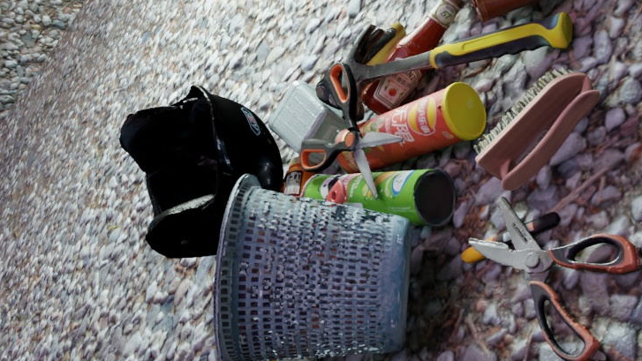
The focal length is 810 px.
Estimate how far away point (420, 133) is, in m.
1.006
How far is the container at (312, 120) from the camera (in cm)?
120.4
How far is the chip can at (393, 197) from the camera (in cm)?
103.8
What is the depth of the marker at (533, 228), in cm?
87.4
